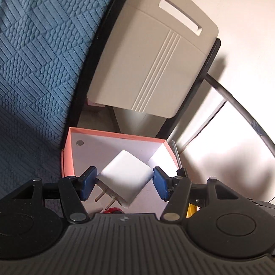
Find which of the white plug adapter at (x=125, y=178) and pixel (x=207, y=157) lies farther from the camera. Pixel (x=207, y=157) sits farther back.
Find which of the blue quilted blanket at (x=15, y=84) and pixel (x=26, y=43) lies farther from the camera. The blue quilted blanket at (x=15, y=84) sits farther back.
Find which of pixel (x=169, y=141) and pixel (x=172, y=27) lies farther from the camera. Pixel (x=169, y=141) sits farther back.
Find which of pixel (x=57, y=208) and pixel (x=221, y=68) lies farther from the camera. Pixel (x=221, y=68) sits farther back.
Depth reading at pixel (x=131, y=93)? Close to 378 mm.
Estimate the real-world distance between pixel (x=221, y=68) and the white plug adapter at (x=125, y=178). ~594 mm
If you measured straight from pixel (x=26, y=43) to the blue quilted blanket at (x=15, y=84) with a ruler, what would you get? It comes to 95 mm.
